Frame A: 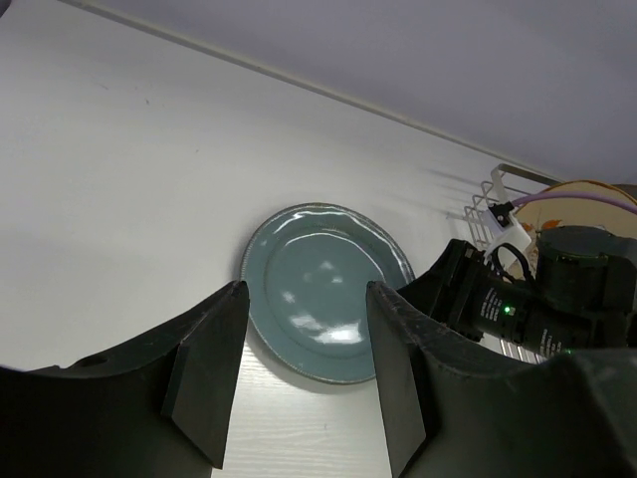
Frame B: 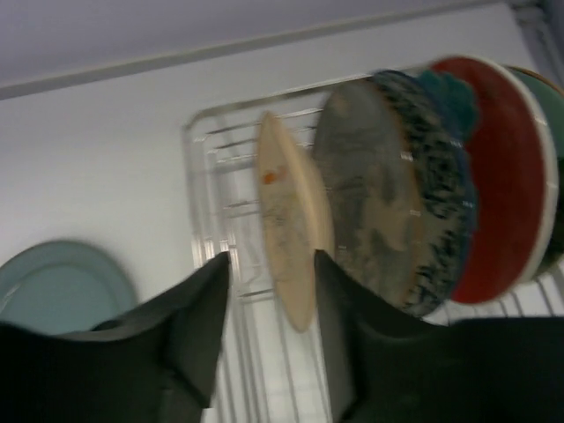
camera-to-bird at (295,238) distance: 0.328 m
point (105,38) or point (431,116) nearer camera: point (431,116)
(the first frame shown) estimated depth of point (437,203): 0.630 m
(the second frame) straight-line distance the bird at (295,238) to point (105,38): 0.431 m
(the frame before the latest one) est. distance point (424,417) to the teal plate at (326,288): 0.382 m
